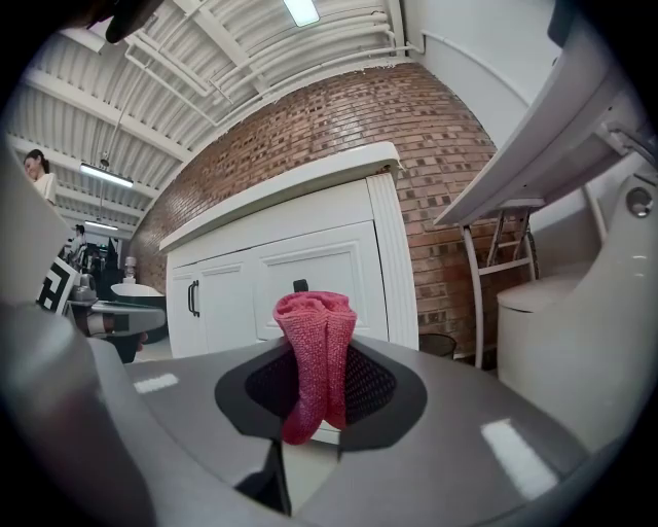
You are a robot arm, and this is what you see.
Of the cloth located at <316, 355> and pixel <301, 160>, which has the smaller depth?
the cloth located at <316, 355>
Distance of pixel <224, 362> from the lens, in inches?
about 2.1 in
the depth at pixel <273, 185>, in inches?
about 12.2 in
